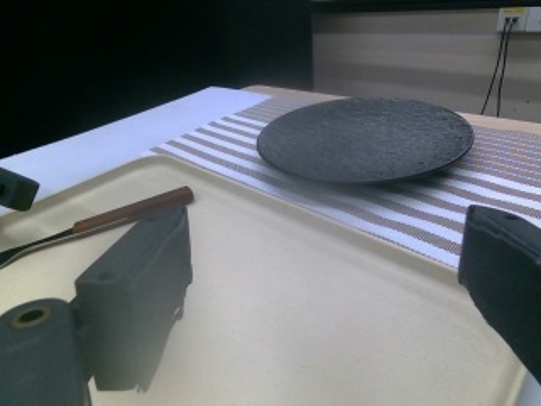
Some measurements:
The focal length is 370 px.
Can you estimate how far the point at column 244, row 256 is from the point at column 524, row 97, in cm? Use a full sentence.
The straight-line distance between the point at column 524, row 97 and the point at column 244, row 256 is 141.8 cm.
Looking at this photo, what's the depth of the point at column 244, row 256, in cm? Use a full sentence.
The estimated depth of the point at column 244, row 256 from the camera is 25.4 cm.
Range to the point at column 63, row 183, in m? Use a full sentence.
The point at column 63, row 183 appears at a camera distance of 0.404 m.
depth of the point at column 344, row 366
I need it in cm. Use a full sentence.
The point at column 344, row 366 has a depth from the camera of 17.3 cm.
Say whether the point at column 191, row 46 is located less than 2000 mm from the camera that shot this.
yes
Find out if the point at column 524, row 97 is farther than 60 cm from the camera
yes
